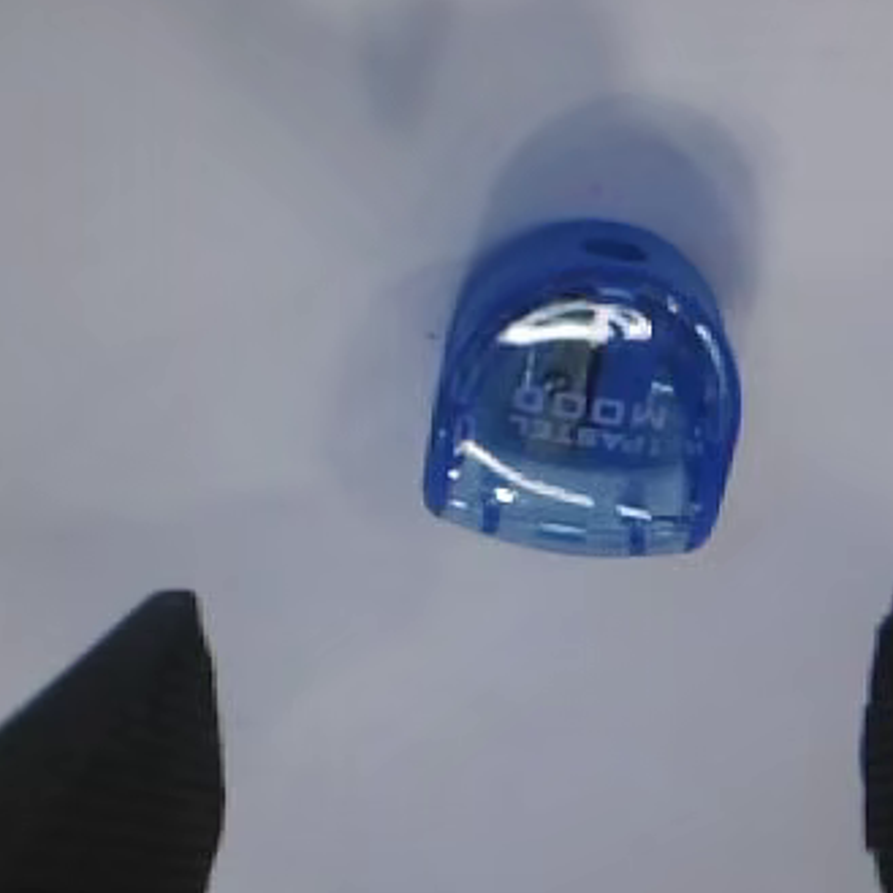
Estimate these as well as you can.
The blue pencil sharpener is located 39 millimetres from the end effector's fingertips.
